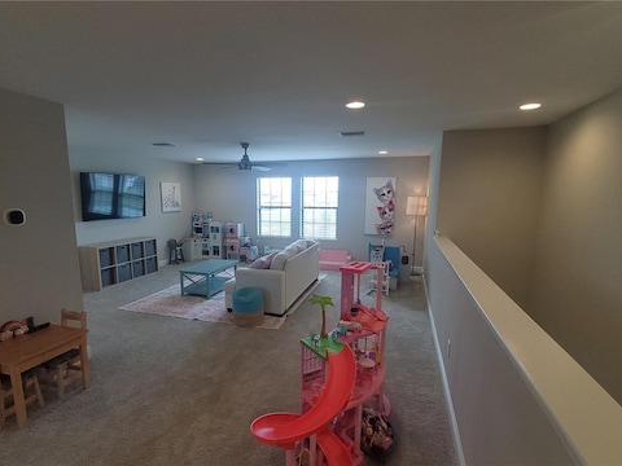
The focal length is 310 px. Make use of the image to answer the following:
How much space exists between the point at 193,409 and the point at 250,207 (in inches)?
225

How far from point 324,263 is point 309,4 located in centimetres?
570

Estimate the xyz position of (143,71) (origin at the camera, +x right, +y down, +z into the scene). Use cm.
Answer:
(-104, -100, 185)

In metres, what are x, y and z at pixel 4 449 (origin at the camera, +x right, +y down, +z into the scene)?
(-1.94, 1.38, 1.85)

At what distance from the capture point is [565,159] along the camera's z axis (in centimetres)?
307

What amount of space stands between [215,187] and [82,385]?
5777mm

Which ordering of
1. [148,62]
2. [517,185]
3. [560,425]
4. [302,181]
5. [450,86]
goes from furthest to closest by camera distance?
[302,181], [517,185], [450,86], [148,62], [560,425]

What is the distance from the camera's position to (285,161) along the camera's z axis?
7.10 m

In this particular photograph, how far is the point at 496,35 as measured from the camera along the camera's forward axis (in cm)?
147

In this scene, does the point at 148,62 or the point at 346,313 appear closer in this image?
the point at 148,62

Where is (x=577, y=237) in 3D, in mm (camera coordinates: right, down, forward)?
(2346, 41, 2804)

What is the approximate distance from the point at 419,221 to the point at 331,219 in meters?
1.91

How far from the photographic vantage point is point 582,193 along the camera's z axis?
274cm

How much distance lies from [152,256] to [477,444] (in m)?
6.16

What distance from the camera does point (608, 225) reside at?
2356 millimetres

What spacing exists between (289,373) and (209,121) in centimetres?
258

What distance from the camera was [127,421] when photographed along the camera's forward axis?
2114 millimetres

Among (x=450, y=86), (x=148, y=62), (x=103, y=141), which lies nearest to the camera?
(x=148, y=62)

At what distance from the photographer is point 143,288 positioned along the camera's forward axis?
512 cm

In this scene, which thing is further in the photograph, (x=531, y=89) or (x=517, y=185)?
(x=517, y=185)

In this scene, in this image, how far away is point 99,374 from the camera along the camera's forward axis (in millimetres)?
2635

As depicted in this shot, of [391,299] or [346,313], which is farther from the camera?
[391,299]

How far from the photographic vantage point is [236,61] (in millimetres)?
1709
